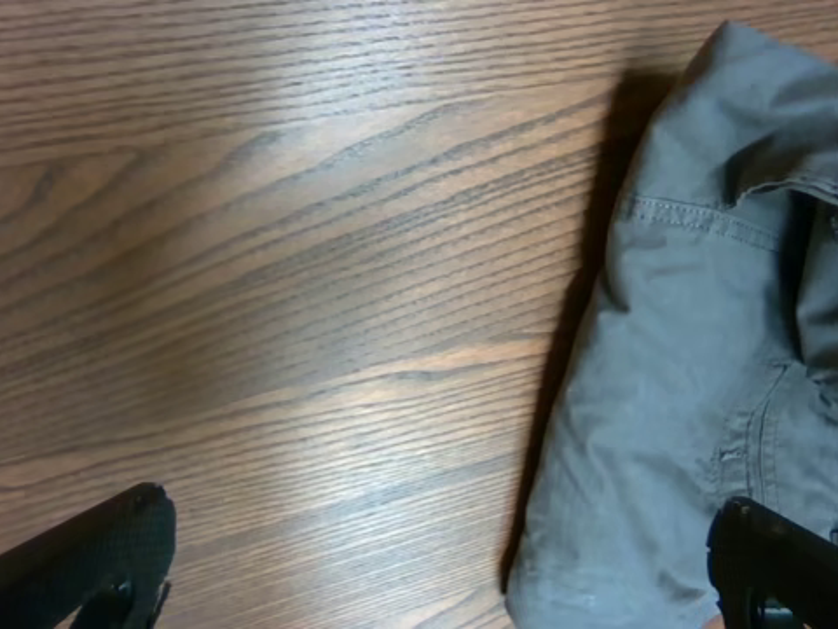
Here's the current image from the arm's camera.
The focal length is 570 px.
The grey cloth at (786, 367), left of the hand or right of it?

The answer is right.

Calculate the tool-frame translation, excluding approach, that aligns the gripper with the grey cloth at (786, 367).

It's 200 millimeters to the right and 100 millimeters down in the gripper's frame.

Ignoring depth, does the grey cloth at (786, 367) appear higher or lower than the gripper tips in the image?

The grey cloth at (786, 367) is higher in the image.

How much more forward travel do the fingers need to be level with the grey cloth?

Estimated 213 millimeters.

